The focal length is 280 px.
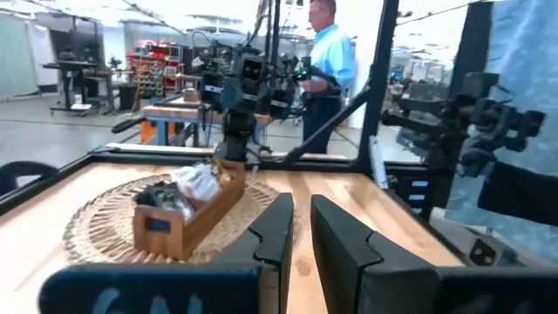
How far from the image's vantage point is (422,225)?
19.96 inches

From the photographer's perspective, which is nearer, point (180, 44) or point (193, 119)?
point (193, 119)

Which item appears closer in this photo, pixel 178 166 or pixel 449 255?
pixel 449 255

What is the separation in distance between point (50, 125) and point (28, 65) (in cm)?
134.2

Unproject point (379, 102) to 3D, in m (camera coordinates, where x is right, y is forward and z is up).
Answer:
(0.249, 0.713, 0.144)

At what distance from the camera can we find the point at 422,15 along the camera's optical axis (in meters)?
3.640

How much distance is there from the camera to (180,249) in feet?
1.182

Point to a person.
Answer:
(331, 60)

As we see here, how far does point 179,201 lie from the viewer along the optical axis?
1.317ft

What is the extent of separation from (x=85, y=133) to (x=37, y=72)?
6.484 feet

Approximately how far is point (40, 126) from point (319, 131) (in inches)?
176.46

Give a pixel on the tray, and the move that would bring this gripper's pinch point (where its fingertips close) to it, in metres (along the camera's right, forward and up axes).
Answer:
(174,231), offset (-0.145, 0.247, -0.072)

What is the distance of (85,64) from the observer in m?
4.205

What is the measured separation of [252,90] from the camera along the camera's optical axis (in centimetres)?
55.5

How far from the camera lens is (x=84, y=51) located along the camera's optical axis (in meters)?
4.297

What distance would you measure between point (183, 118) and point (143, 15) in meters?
3.458

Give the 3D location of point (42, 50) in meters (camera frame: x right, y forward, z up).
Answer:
(-3.793, 4.435, 1.734)

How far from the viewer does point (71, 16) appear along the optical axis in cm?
417.8

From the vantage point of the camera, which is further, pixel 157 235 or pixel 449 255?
pixel 449 255
